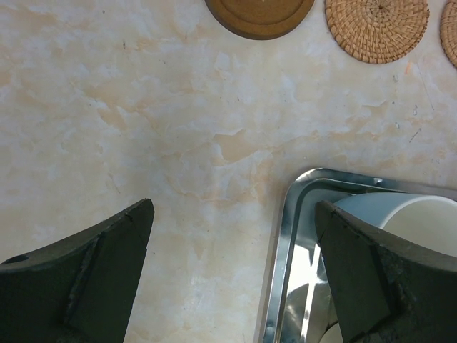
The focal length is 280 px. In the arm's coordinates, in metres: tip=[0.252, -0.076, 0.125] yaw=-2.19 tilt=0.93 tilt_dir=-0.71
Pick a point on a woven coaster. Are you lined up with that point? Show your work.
Woven coaster: pixel (376, 31)
Spot straight below the gripper: (221, 199)
Error right in the image ≈ 0.152 m
Error up in the image ≈ 0.161 m
Image right, in the arm's axes = (cos(yaw), sin(yaw)) = (cos(-2.19), sin(-2.19)) = (-0.580, -0.814)
Image up, in the arm's axes = (-sin(yaw), cos(yaw)) = (0.814, -0.580)
Move = error right × image right + error up × image up = 0.152 × (-0.580, -0.814) + 0.161 × (0.814, -0.580) = (0.043, -0.217) m
Goal = tip + move = (0.252, -0.076) + (0.043, -0.217) = (0.295, -0.293) m
Distance to move = √(0.043² + (-0.217)²) = 0.221 m
Lined up (within 0.02 m)? 0.221 ≥ 0.02, so no
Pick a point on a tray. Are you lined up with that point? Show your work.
Tray: pixel (300, 311)
Spot straight below the gripper: (221, 199)
Error right in the image ≈ 0.076 m
Error up in the image ≈ -0.109 m
Image right, in the arm's axes = (cos(yaw), sin(yaw)) = (cos(-2.19), sin(-2.19)) = (-0.580, -0.814)
Image up, in the arm's axes = (-sin(yaw), cos(yaw)) = (0.814, -0.580)
Move = error right × image right + error up × image up = 0.076 × (-0.580, -0.814) + (-0.109) × (0.814, -0.580) = (-0.133, 0.001) m
Goal = tip + move = (0.252, -0.076) + (-0.133, 0.001) = (0.119, -0.075) m
Distance to move = √((-0.133)² + 0.001²) = 0.133 m
Lined up (within 0.02 m)? 0.133 ≥ 0.02, so no
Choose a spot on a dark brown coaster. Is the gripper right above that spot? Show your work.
Dark brown coaster: pixel (254, 19)
Spot straight below the gripper: (221, 199)
Error right in the image ≈ 0.030 m
Error up in the image ≈ 0.163 m
Image right, in the arm's axes = (cos(yaw), sin(yaw)) = (cos(-2.19), sin(-2.19)) = (-0.580, -0.814)
Image up, in the arm's axes = (-sin(yaw), cos(yaw)) = (0.814, -0.580)
Move = error right × image right + error up × image up = 0.030 × (-0.580, -0.814) + 0.163 × (0.814, -0.580) = (0.115, -0.119) m
Goal = tip + move = (0.252, -0.076) + (0.115, -0.119) = (0.367, -0.195) m
Distance to move = √(0.115² + (-0.119)²) = 0.165 m
Lined up (within 0.02 m)? 0.165 ≥ 0.02, so no
